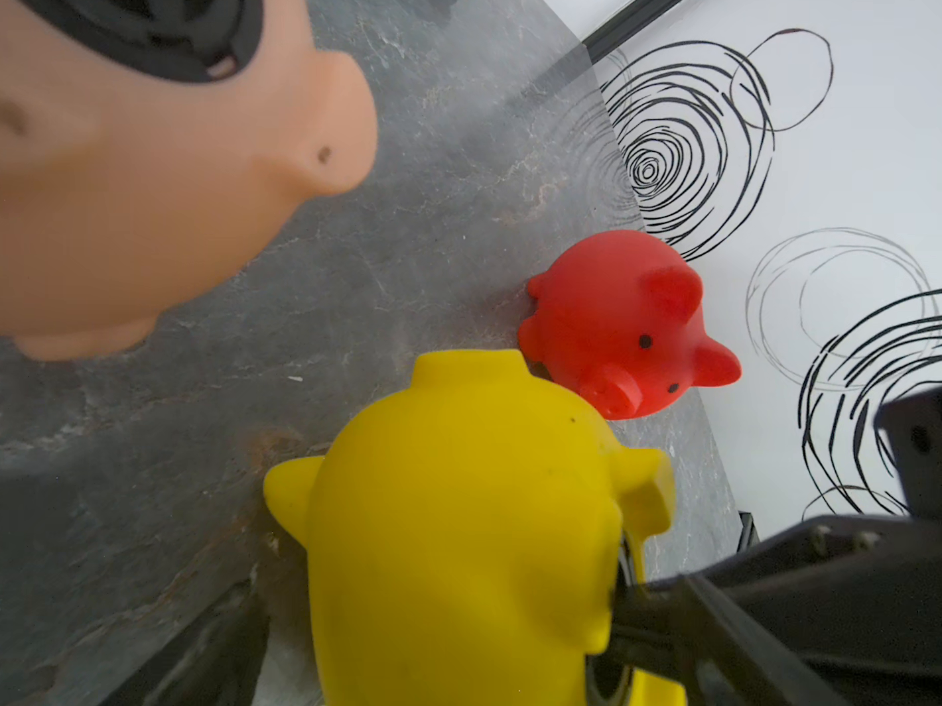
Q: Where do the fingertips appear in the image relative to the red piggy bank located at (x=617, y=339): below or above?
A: Below.
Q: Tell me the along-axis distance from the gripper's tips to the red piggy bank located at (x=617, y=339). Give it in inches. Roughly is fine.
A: 6
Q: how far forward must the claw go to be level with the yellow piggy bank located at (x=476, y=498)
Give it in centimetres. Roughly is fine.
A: 1
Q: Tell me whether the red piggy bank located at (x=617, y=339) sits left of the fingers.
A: Nope.
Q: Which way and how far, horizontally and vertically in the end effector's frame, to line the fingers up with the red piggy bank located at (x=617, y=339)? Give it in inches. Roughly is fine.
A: 3 right / 1 down
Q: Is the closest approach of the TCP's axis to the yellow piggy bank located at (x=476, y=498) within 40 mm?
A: Yep.
